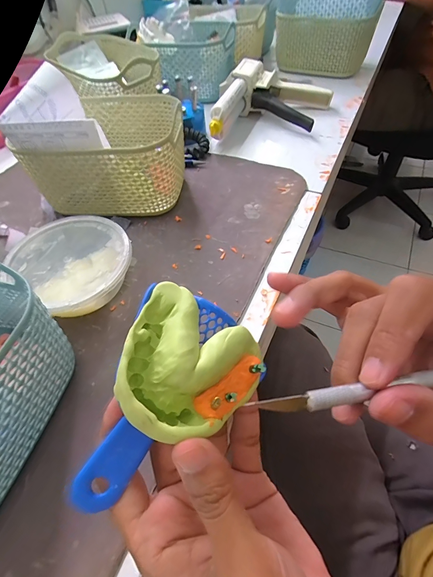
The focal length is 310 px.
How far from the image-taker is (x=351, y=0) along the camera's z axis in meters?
0.47

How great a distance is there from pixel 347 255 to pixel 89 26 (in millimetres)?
1153

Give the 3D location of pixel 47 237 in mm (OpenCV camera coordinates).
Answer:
(-153, -45, 277)

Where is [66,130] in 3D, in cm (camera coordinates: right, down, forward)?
(-13.0, -13.7, 27.0)

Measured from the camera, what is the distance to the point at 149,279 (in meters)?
0.29

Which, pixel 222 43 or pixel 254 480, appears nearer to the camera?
pixel 254 480

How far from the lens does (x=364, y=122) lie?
1.05 meters

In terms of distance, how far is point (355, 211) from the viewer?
1382 mm

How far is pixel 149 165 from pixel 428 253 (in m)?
1.35

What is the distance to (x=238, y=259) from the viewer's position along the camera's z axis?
0.981 feet

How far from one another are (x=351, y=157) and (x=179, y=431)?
190.6 centimetres

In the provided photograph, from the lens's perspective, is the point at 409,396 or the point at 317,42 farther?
the point at 317,42

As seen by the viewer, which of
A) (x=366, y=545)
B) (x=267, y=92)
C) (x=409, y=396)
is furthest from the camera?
(x=267, y=92)

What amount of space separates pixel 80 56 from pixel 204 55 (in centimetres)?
20.8

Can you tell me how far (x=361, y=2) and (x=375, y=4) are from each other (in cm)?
2.6

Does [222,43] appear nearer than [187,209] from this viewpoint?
No

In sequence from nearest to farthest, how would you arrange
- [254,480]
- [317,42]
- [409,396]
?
1. [409,396]
2. [254,480]
3. [317,42]

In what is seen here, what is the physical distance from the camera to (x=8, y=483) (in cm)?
18.1

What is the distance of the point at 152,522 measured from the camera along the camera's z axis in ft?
0.45

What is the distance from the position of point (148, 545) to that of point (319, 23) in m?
0.68

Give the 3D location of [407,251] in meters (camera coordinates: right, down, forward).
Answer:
(0.795, -0.151, 1.273)

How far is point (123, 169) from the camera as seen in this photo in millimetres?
290

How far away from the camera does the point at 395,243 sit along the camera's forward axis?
130.0 cm
